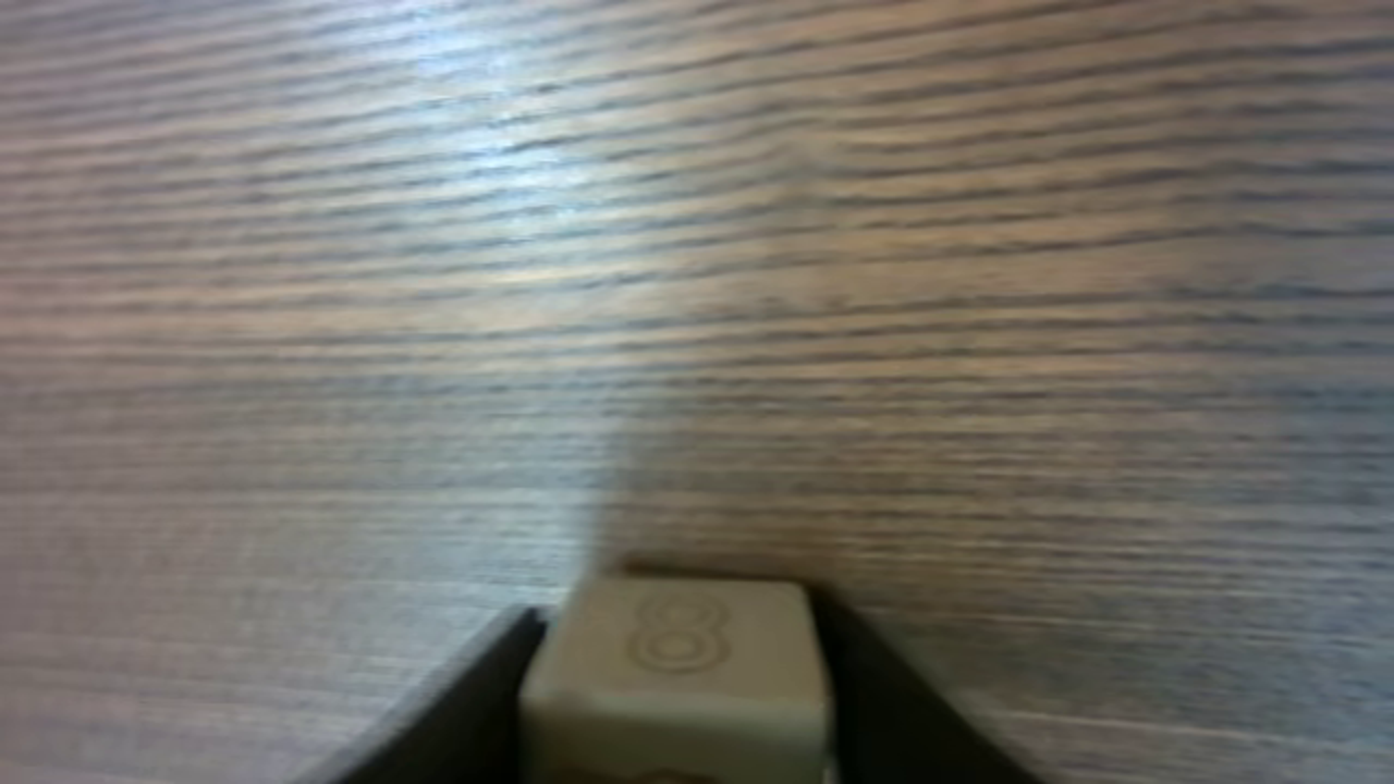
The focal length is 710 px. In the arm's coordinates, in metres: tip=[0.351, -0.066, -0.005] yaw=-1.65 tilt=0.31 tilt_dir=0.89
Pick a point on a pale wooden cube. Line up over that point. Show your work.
Pale wooden cube: at (676, 687)
Spot straight below the gripper: (690, 644)
Gap right in the picture ≈ 0.004 m
Gap up in the picture ≈ 0.010 m, after correcting for the viewing angle (in raw pixels, the point is below the landing spot)
Picture right, in the arm's axes = (cos(yaw), sin(yaw)) = (cos(-1.65), sin(-1.65)) = (-0.079, -0.997)
Picture up, in the arm's axes = (-sin(yaw), cos(yaw)) = (0.997, -0.079)
Move = gap right × picture right + gap up × picture up = 0.004 × (-0.079, -0.997) + 0.010 × (0.997, -0.079) = (0.010, -0.005) m
Goal = tip + move = (0.351, -0.066) + (0.010, -0.005) = (0.361, -0.071) m
Length of the move = √(0.010² + (-0.005)²) = 0.011 m
Lined up before the move (within 0.02 m)? 0.011 < 0.02, so yes
